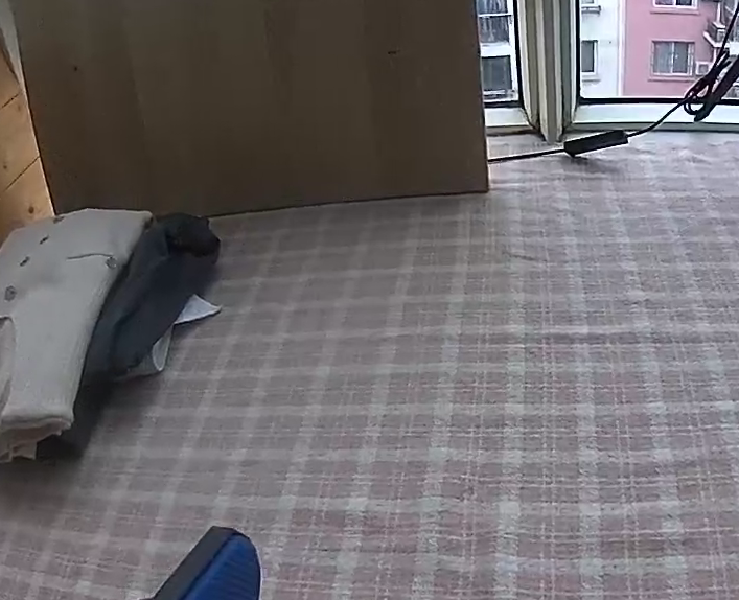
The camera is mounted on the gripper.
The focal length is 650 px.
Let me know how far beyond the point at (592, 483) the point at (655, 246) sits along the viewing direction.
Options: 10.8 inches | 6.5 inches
6.5 inches
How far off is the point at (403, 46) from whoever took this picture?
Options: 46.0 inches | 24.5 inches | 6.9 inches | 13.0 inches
24.5 inches
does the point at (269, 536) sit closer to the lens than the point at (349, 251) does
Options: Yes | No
Yes
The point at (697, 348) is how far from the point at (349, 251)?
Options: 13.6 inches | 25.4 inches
13.6 inches
